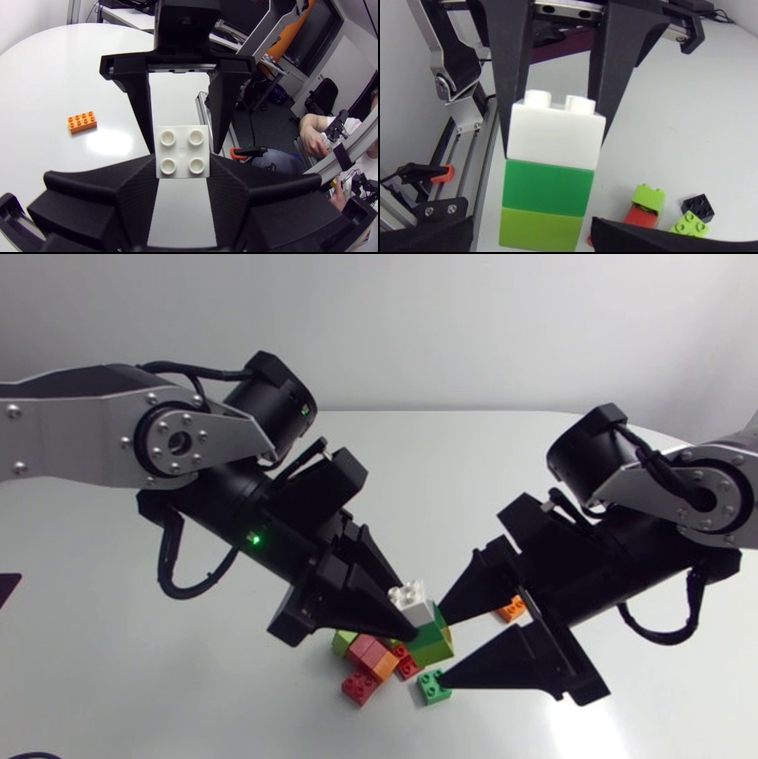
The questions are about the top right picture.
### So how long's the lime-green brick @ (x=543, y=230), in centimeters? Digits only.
3.1

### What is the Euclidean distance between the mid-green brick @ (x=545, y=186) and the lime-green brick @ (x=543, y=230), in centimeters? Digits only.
1.8

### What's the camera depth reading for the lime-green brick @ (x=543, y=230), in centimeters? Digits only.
9.1

